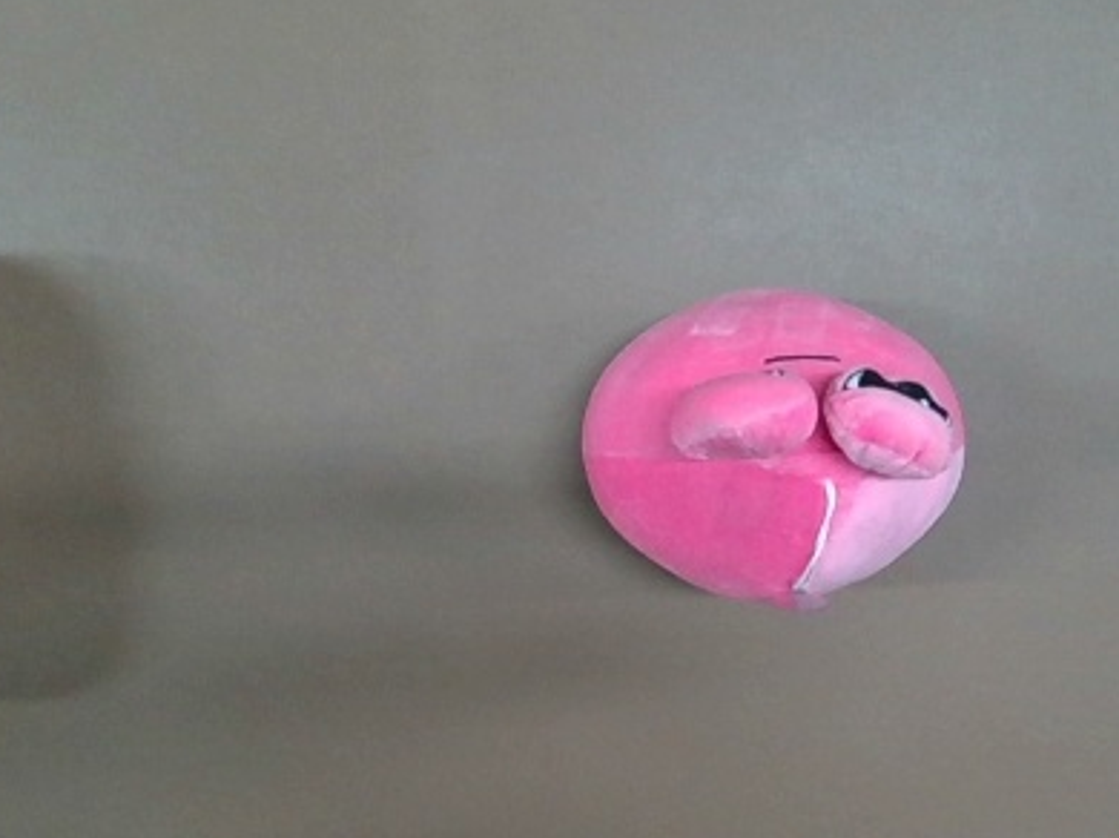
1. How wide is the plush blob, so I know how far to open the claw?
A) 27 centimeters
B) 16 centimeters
B)
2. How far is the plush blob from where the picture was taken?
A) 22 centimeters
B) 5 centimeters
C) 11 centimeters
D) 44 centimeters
D)
